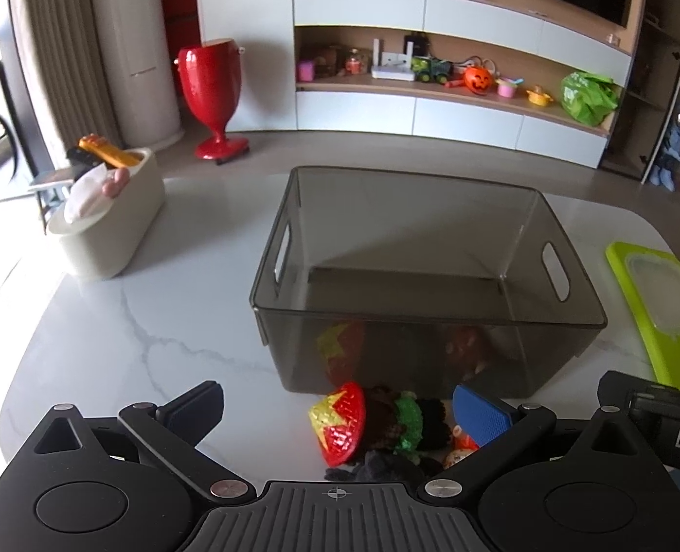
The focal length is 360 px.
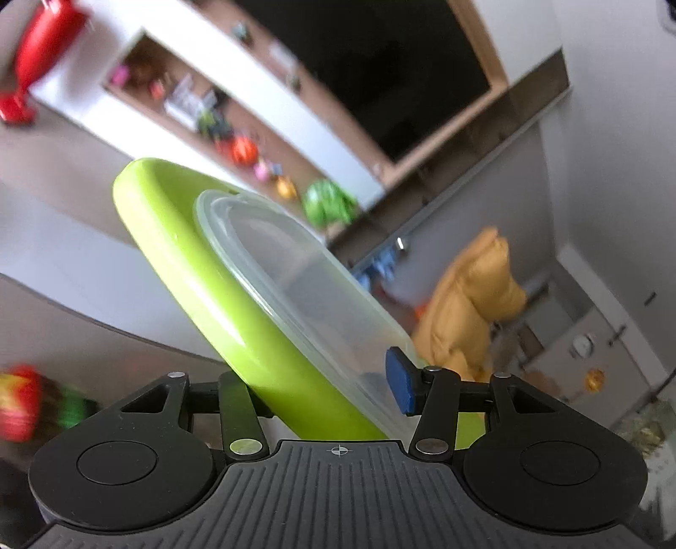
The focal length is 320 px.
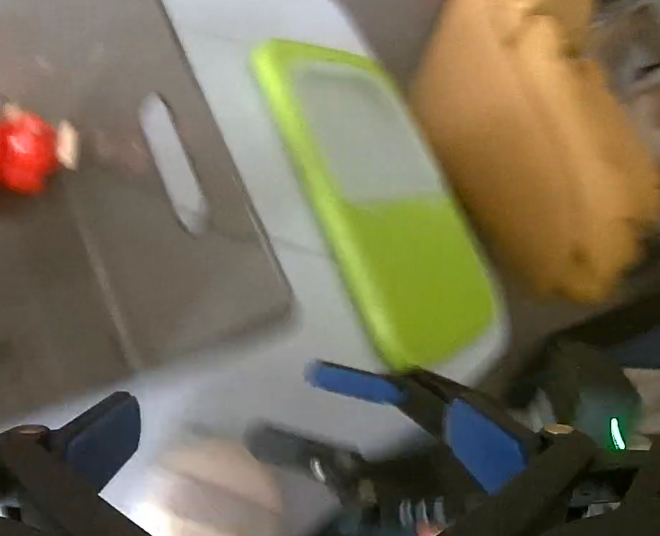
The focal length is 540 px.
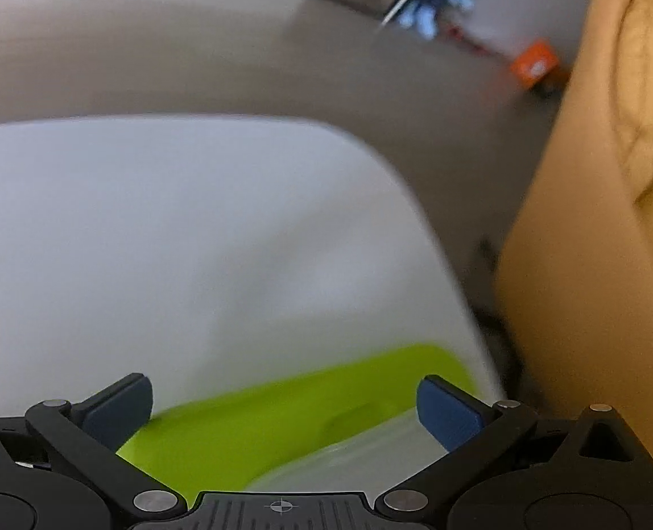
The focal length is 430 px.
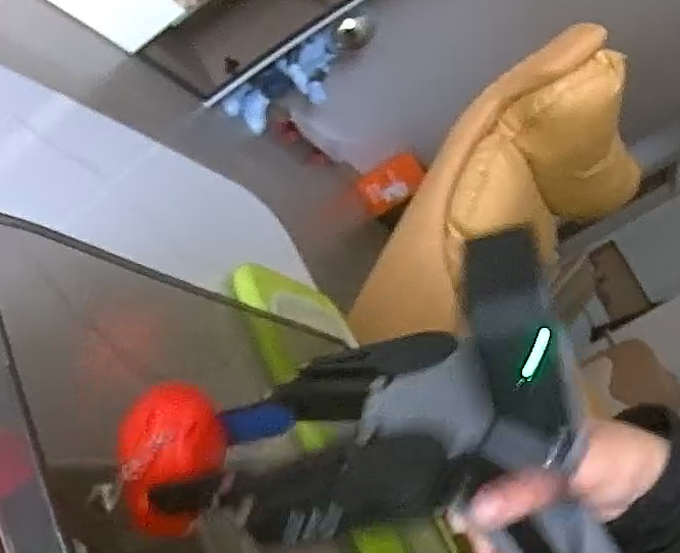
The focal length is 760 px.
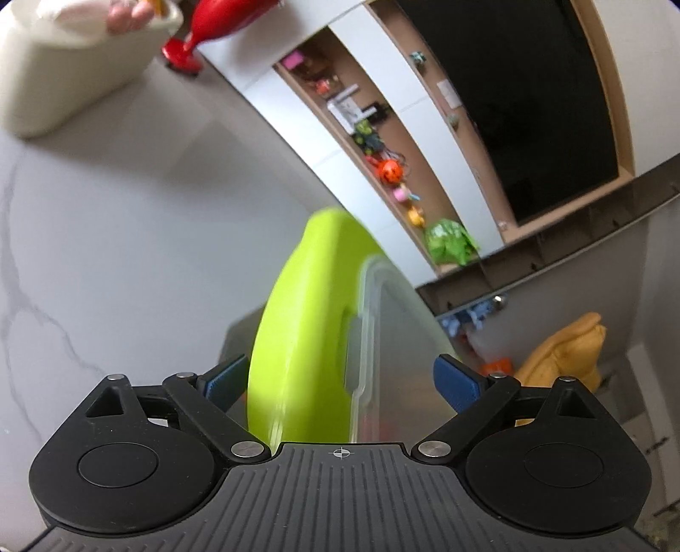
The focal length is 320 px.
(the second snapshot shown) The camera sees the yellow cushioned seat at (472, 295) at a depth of fifty inches.
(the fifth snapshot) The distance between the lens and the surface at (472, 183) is fifty-eight inches.
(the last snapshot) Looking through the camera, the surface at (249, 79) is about fifty-nine inches away.
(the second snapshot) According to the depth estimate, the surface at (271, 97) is sixty-two inches from the camera.
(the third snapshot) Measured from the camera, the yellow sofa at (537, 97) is thirty-seven inches away.
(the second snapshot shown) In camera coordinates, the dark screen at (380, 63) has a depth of sixty-five inches.
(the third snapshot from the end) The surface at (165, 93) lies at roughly thirty-nine inches from the camera.
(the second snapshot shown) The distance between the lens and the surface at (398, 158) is eighty-eight inches.
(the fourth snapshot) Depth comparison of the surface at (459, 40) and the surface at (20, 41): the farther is the surface at (459, 40).
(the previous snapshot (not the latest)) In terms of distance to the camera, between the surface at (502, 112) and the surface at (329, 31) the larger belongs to the surface at (329, 31).
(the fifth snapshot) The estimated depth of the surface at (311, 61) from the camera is one hundred nineteen inches.
